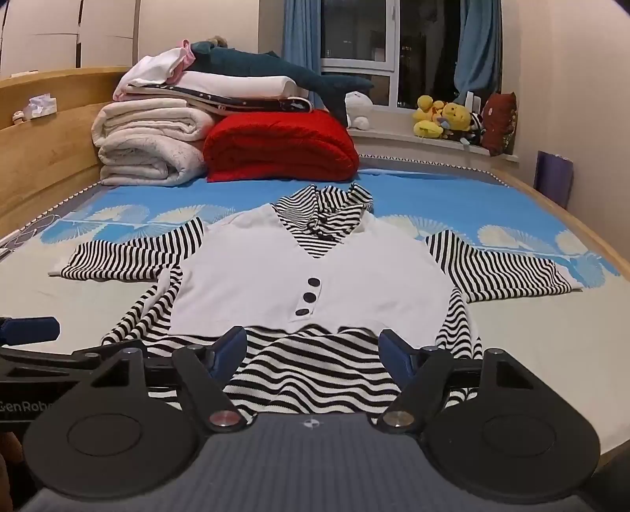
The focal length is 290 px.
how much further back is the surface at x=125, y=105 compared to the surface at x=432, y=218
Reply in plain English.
Approximately 17.3 centimeters.
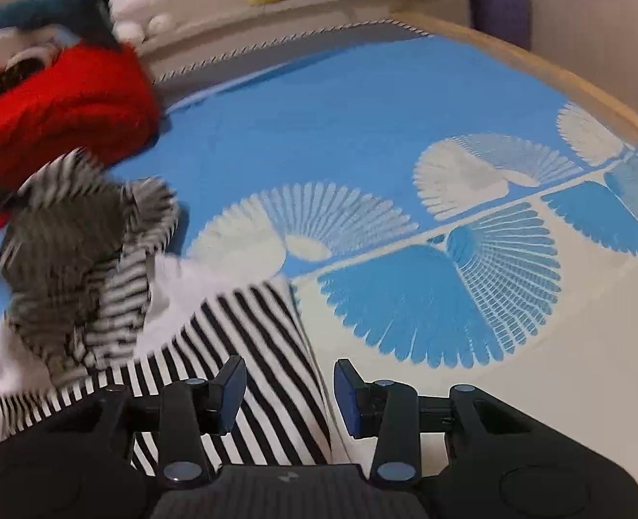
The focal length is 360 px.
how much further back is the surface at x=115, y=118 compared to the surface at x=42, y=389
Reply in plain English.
Approximately 26.7 centimeters.
